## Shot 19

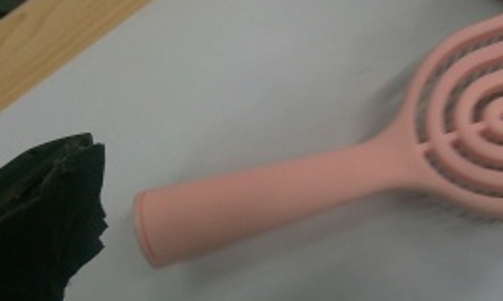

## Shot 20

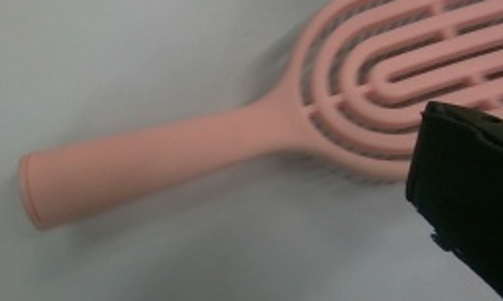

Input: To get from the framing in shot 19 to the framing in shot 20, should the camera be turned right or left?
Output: right
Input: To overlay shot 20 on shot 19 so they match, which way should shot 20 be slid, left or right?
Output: right
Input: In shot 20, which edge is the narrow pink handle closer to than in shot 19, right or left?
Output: left
